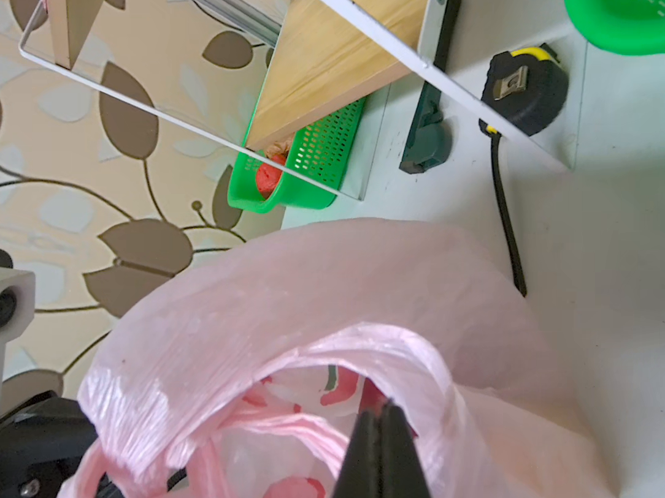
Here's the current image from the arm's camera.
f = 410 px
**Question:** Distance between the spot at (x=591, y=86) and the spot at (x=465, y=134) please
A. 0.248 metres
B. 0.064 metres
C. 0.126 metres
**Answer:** C.

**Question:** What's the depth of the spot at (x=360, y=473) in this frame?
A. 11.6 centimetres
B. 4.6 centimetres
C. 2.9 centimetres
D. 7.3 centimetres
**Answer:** D.

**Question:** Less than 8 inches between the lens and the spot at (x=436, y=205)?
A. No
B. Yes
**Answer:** A.

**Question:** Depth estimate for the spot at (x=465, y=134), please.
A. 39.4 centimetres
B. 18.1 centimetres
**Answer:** A.

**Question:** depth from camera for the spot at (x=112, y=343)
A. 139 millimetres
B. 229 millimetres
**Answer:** A.

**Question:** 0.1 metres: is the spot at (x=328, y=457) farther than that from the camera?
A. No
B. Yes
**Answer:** A.

